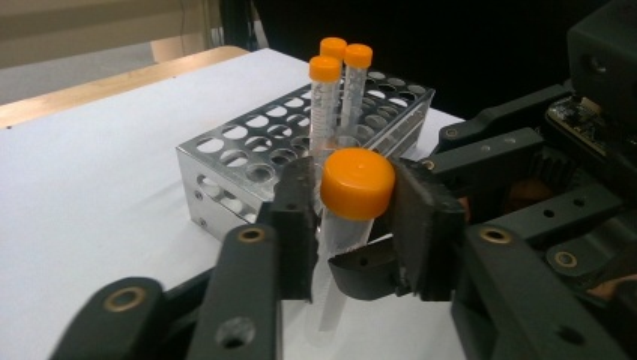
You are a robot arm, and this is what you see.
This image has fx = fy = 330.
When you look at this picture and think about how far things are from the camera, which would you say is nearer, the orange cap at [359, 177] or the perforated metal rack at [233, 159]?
orange cap
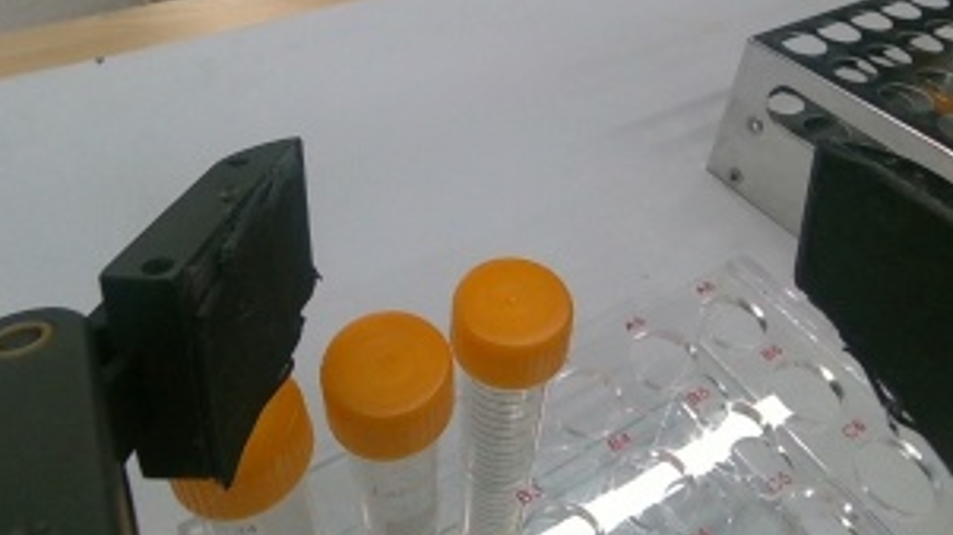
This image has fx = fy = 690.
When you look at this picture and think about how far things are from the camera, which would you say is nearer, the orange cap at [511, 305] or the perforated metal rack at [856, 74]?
orange cap
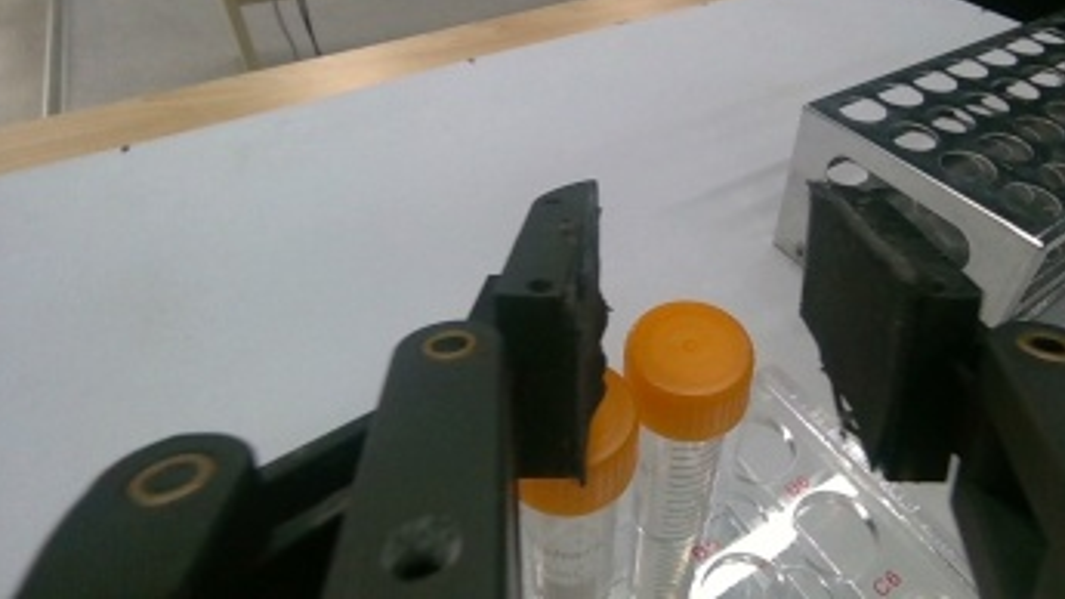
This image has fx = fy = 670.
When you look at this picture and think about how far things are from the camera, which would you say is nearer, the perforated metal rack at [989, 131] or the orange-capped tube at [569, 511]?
orange-capped tube
